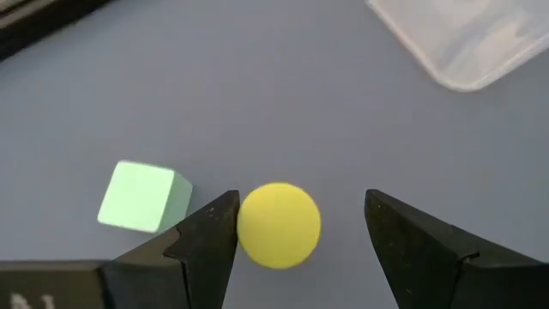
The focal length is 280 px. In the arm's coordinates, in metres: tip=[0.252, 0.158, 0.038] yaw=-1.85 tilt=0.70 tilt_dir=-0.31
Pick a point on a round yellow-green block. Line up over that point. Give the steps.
Round yellow-green block: at (279, 225)
Where the gripper would land: (302, 205)
Offset right in the picture ≈ -0.010 m
Offset up in the picture ≈ -0.009 m
Picture right, in the arm's axes = (cos(yaw), sin(yaw)) = (cos(-1.85), sin(-1.85)) = (-0.276, -0.961)
Picture up, in the arm's axes = (-sin(yaw), cos(yaw)) = (0.961, -0.276)
Move = offset right · picture right + offset up · picture up = -0.010 · (-0.276, -0.961) + (-0.009) · (0.961, -0.276) = (-0.006, 0.012) m
Goal = tip + move = (0.252, 0.158) + (-0.006, 0.012) = (0.246, 0.170) m
Distance to move = √((-0.006)² + 0.012²) = 0.013 m
Lined up already (within 0.02 m)? 0.013 < 0.02, so yes
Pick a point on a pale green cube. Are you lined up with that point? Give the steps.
Pale green cube: at (141, 196)
Where the gripper would land: (302, 205)
Offset right in the picture ≈ -0.074 m
Offset up in the picture ≈ 0.007 m
Picture right, in the arm's axes = (cos(yaw), sin(yaw)) = (cos(-1.85), sin(-1.85)) = (-0.276, -0.961)
Picture up, in the arm's axes = (-sin(yaw), cos(yaw)) = (0.961, -0.276)
Move = offset right · picture right + offset up · picture up = -0.074 · (-0.276, -0.961) + 0.007 · (0.961, -0.276) = (0.027, 0.069) m
Goal = tip + move = (0.252, 0.158) + (0.027, 0.069) = (0.279, 0.227) m
Distance to move = √(0.027² + 0.069²) = 0.074 m
Lined up (within 0.02 m)? 0.074 ≥ 0.02, so no
